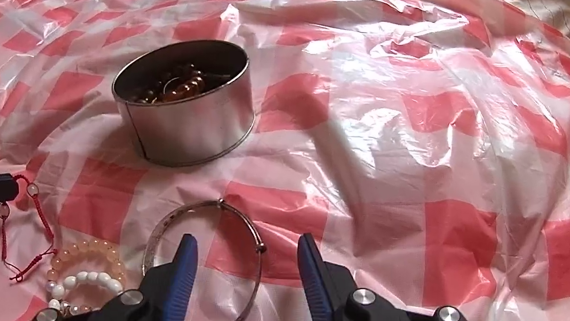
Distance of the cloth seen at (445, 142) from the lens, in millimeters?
153 mm.
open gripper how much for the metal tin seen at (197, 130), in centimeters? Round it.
Around 8 cm, I'd say.
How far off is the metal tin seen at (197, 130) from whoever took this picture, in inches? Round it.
7 in.
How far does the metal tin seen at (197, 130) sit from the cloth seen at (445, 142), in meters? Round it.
About 0.16 m.
